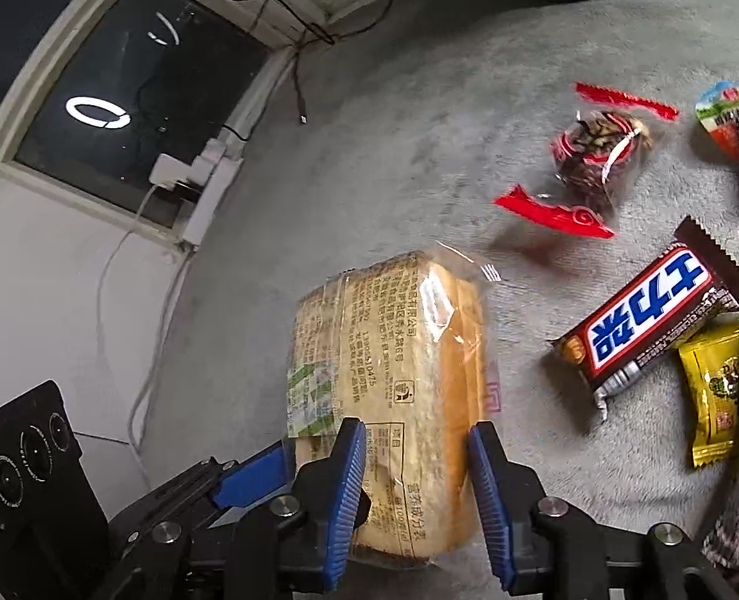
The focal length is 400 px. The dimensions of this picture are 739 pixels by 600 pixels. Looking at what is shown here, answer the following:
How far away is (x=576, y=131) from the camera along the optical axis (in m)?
0.14

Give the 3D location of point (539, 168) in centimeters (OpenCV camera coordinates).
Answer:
(8.4, -6.8, 18.0)

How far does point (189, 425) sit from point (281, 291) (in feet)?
0.62

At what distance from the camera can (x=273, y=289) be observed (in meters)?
0.32

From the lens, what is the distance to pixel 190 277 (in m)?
0.49

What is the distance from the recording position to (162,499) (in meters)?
0.16

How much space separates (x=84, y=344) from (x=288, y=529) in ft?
1.78

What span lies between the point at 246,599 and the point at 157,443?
18.60 inches

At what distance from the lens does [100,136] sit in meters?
0.44

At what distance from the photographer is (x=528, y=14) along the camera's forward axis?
0.738 feet

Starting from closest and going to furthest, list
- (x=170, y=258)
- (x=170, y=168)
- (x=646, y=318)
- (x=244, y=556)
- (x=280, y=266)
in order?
(x=244, y=556) → (x=646, y=318) → (x=280, y=266) → (x=170, y=168) → (x=170, y=258)

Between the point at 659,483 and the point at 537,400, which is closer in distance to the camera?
the point at 659,483

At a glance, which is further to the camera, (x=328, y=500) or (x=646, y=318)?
(x=646, y=318)

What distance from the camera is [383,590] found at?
16.0 cm

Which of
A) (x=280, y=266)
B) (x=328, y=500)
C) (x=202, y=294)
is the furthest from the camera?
(x=202, y=294)

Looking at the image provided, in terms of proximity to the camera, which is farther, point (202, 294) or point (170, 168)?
point (170, 168)

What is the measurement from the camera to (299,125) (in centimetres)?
41.2

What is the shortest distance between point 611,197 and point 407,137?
0.542 feet

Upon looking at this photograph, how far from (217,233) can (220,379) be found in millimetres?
208

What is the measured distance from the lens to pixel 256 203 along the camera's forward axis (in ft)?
1.35

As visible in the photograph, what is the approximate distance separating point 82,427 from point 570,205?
0.63 metres

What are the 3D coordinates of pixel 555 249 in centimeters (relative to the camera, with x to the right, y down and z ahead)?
(8.2, -2.4, 16.1)

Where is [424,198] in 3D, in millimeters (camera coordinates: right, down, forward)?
(32, -61, 231)
